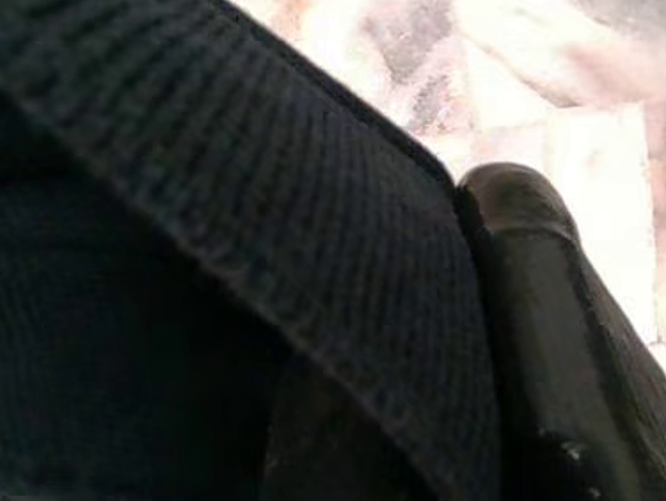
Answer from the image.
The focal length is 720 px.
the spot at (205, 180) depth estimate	0.078 m
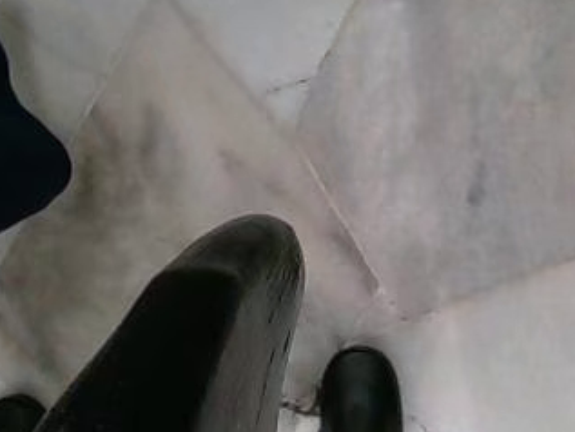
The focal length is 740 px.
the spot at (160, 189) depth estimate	0.668 m
